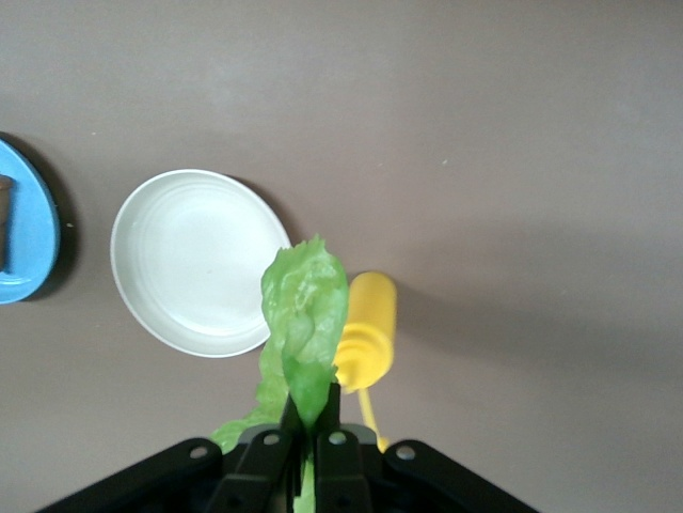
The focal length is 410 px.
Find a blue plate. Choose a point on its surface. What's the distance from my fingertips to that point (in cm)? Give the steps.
Where the fingertips would meet: pixel (316, 408), depth ≈ 16.4 cm
Blue plate: pixel (32, 235), depth ≈ 45.7 cm
Ahead = object depth - fingertip depth = 45.7 - 16.4 = 29.3 cm
Right of the fingertips ≈ -33.8 cm
Down from the fingertips ≈ -8.5 cm
Straight-line distance = sqrt(ahead^2 + right^2 + down^2) = sqrt(29.3^2 + (-33.8)^2 + (-8.5)^2) = 45.5 cm
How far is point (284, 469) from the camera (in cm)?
10.6
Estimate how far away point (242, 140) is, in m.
0.40
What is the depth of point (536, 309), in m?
0.40
